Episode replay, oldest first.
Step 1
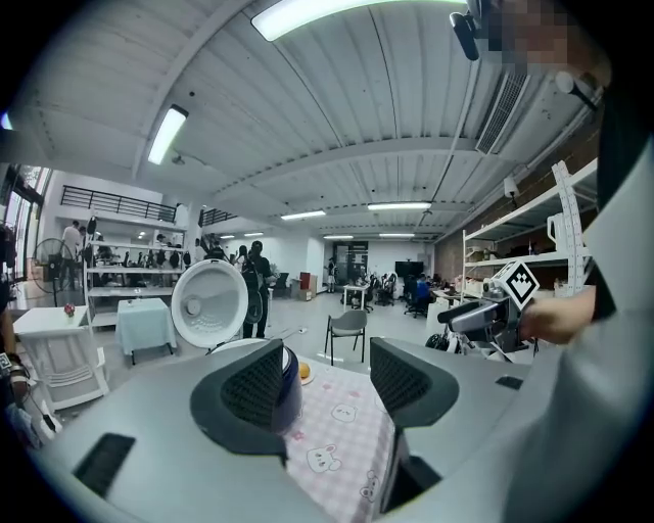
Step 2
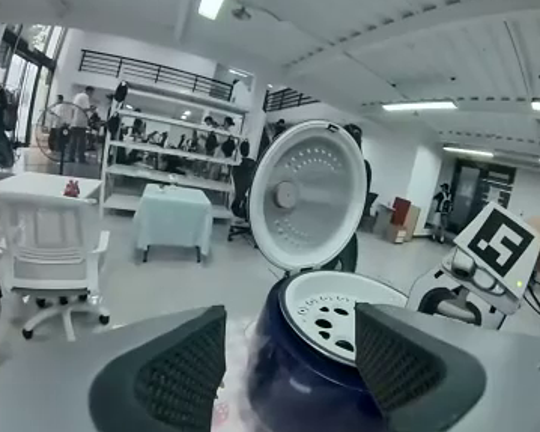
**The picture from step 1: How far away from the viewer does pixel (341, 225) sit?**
4.90 m

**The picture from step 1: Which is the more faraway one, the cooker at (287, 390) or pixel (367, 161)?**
pixel (367, 161)

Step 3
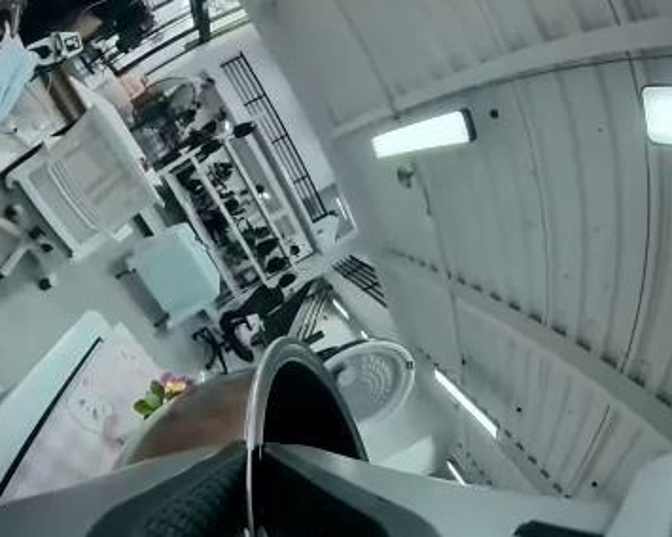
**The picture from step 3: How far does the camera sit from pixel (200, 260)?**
2.06 m

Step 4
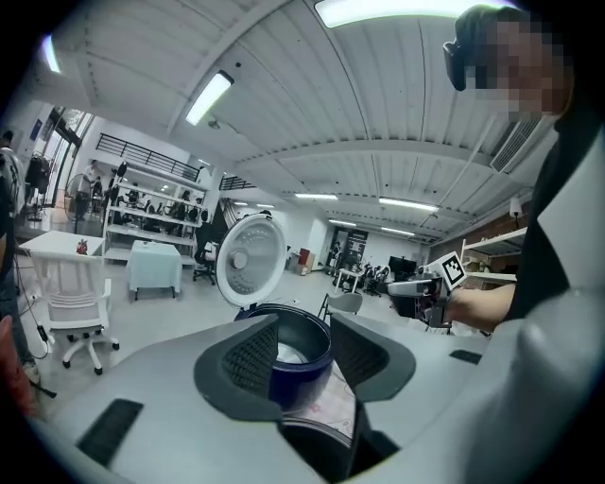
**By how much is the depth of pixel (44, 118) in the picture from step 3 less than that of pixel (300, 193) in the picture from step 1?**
1.81 m

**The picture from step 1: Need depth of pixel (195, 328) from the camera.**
0.34 m

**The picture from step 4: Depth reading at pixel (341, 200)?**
3.97 m

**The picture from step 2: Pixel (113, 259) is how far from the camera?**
1.90 m

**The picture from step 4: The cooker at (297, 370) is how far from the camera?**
0.22 m

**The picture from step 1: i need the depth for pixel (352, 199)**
3.55 m

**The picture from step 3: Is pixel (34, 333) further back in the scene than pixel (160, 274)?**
no

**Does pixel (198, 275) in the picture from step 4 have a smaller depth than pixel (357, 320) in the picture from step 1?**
no

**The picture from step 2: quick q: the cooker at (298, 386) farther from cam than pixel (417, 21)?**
no

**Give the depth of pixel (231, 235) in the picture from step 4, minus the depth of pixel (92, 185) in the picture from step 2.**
-1.10 m

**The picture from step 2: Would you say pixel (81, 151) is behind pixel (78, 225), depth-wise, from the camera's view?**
yes

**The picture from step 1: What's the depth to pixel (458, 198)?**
2.76 m

